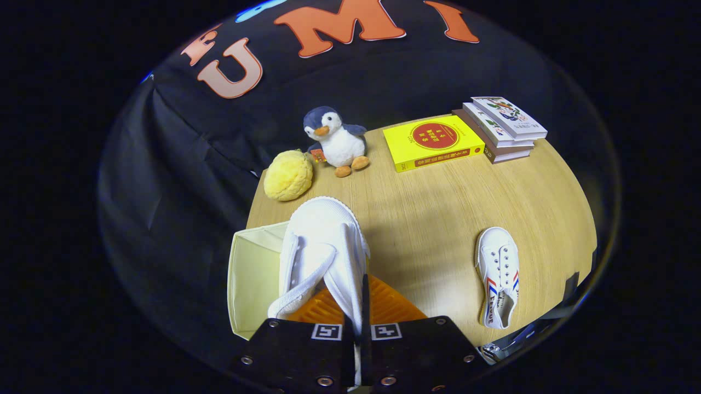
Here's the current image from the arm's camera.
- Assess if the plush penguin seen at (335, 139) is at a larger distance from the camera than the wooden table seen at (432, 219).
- Yes.
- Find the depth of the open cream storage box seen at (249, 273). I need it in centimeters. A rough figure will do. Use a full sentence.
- The open cream storage box seen at (249, 273) sits 31 cm from the camera.
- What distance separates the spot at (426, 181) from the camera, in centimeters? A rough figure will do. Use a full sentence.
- The spot at (426, 181) has a depth from the camera of 42 cm.
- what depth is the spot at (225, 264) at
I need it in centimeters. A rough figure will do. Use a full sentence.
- Measured from the camera, the spot at (225, 264) is 74 cm away.
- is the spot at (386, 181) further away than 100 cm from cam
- No.
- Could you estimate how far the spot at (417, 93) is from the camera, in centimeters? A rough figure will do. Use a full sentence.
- The range from the camera to the spot at (417, 93) is 50 cm.
